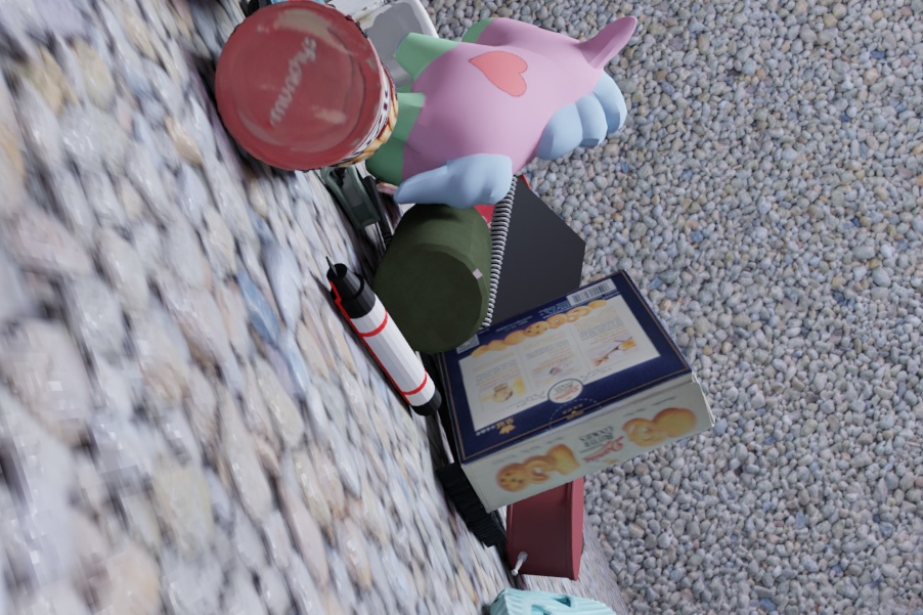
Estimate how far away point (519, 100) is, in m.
0.60
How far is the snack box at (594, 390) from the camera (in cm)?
59.4
